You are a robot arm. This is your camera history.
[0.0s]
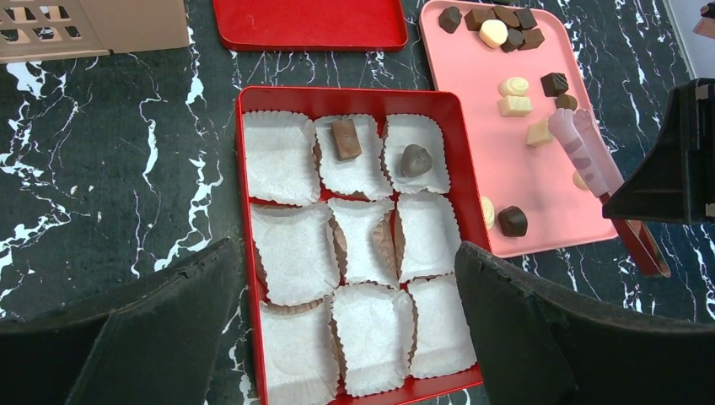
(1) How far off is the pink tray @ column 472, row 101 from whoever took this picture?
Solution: 41.7cm.
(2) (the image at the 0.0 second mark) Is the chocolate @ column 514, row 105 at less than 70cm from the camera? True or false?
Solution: True.
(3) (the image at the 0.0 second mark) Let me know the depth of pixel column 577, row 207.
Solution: 42.5cm.
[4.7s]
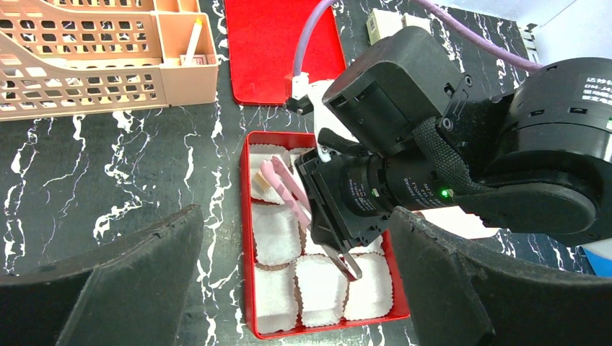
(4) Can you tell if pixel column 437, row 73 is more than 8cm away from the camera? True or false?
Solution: True.
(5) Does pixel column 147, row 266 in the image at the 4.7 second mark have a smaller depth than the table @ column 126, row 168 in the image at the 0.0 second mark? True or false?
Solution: True.
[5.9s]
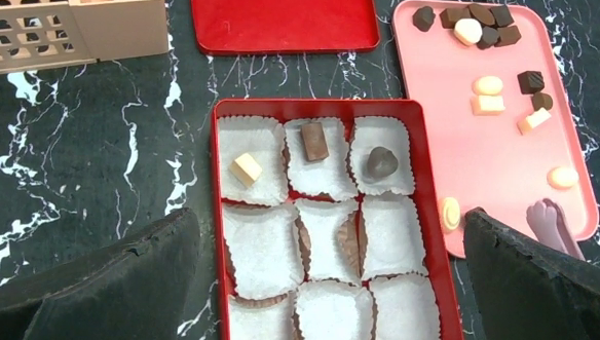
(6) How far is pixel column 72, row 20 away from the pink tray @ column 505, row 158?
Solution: 45.3cm.
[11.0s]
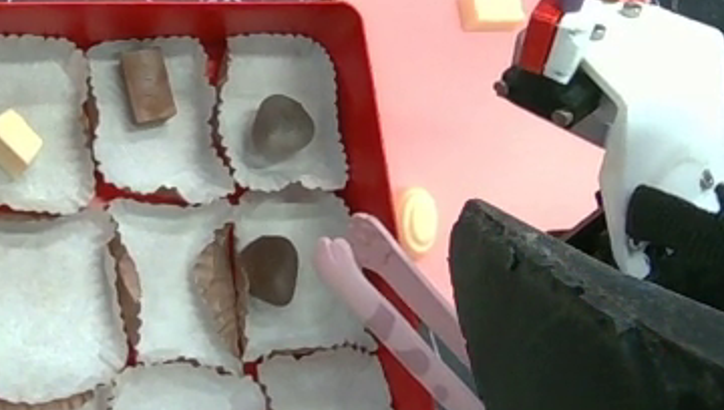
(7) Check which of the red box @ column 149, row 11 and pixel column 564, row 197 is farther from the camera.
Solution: Pixel column 564, row 197.
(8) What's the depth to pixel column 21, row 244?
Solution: 38.2cm.
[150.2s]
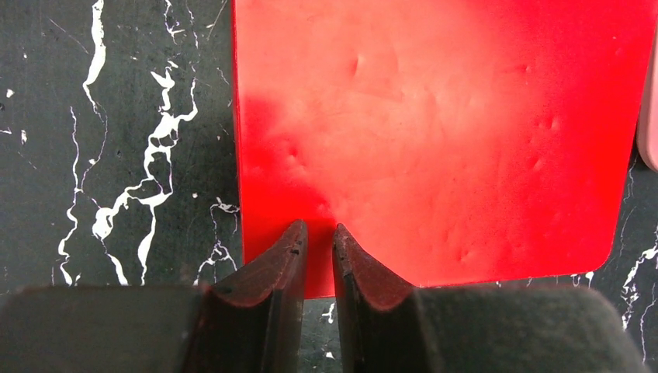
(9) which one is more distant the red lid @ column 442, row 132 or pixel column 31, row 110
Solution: Pixel column 31, row 110.
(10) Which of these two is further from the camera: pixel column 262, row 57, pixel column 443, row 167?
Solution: Pixel column 443, row 167.
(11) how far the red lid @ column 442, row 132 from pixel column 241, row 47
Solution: 9.4cm.
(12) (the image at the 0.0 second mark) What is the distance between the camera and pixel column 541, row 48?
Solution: 47.2cm.
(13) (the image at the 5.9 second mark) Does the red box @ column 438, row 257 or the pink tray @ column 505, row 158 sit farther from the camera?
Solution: The pink tray.
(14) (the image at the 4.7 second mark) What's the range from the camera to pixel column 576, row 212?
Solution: 13.1cm.
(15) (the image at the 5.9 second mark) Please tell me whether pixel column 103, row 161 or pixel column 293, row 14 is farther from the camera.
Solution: Pixel column 293, row 14.
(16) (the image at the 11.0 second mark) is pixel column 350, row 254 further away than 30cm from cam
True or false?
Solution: True.
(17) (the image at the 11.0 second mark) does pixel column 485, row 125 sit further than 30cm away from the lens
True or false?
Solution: True.
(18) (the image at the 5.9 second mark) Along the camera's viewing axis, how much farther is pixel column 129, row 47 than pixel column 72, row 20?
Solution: 5.6cm.
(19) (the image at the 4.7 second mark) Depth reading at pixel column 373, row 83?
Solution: 17.4cm.
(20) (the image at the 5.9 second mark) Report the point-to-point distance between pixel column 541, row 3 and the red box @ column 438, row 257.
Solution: 41.1cm.
